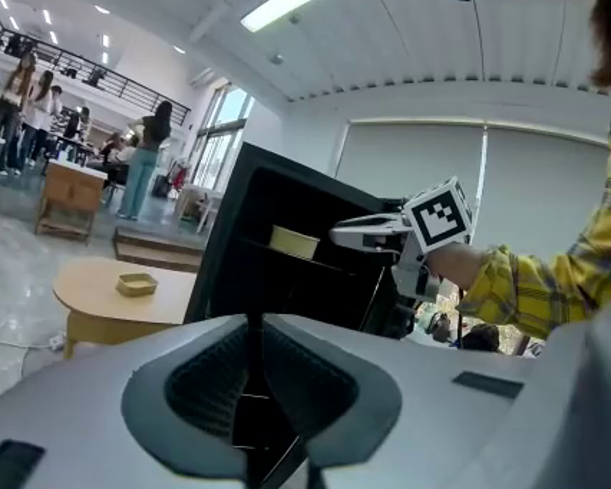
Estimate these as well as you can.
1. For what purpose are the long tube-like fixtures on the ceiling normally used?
Lighting the room
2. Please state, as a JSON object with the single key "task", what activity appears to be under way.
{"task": "moving a small container into or out of a dark open-fronted cabinet using a hand-held gripper"}
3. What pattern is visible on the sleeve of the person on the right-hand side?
The sleeve has a plaid pattern.
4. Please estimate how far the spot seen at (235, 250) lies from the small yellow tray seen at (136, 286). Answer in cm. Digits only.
60.5
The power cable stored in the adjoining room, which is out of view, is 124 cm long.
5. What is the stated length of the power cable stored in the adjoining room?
The power cable is stated to be 124 cm long.
